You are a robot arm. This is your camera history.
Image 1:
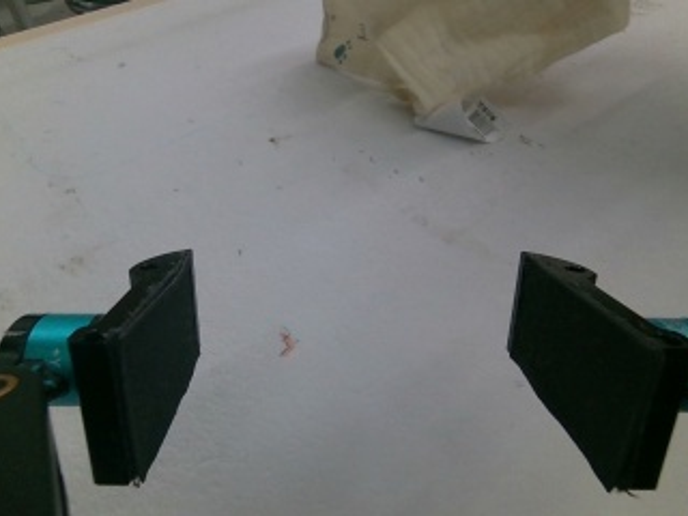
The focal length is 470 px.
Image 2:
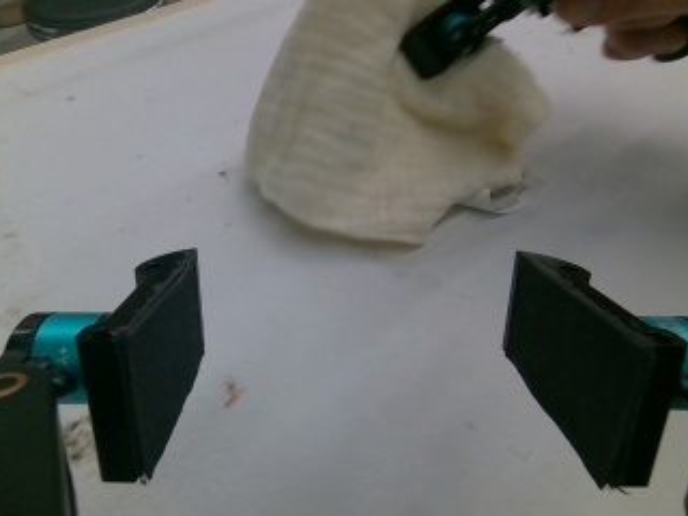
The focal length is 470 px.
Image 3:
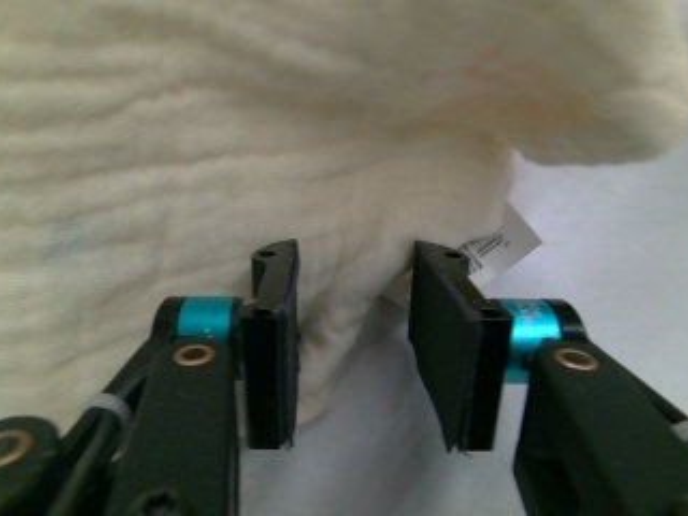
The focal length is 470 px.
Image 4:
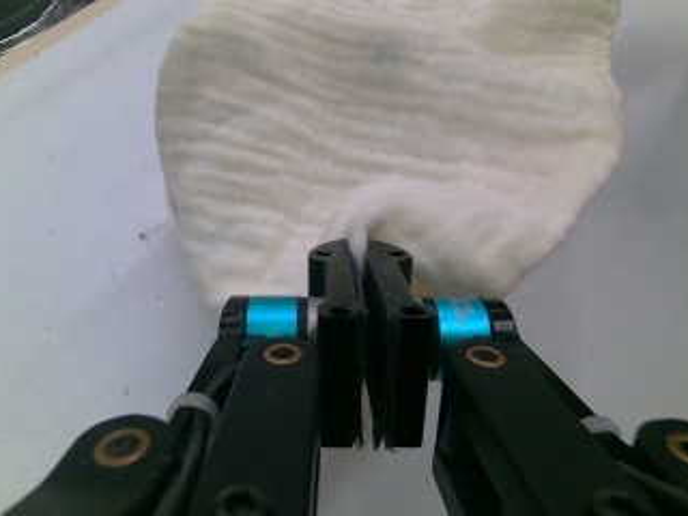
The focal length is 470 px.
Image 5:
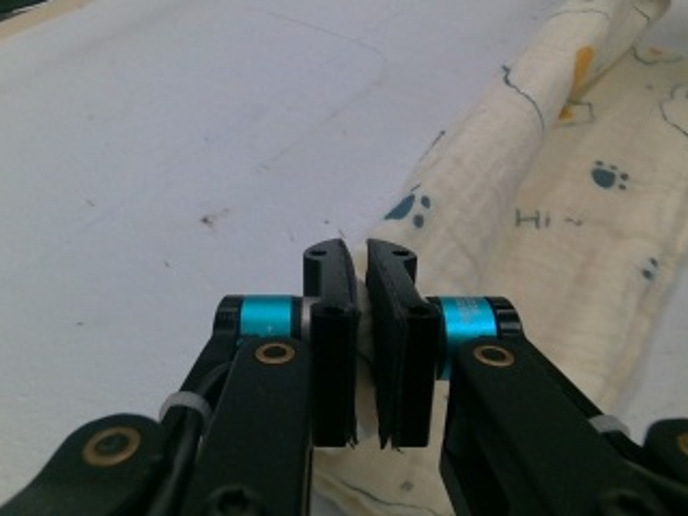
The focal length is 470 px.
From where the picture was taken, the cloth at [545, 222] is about 203 mm away.
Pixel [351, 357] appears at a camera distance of 79 mm.
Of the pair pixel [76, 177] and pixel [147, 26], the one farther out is pixel [147, 26].
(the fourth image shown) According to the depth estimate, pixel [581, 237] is 230 mm from the camera.
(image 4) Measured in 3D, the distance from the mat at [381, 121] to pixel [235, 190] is 57 mm.
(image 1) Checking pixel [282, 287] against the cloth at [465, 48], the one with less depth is pixel [282, 287].
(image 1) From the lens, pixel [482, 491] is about 150 mm away.
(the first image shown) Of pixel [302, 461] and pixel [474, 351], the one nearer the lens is pixel [302, 461].
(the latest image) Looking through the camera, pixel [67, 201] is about 208 mm away.
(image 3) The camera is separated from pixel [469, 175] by 118 mm.
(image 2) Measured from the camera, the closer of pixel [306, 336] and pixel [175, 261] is pixel [175, 261].
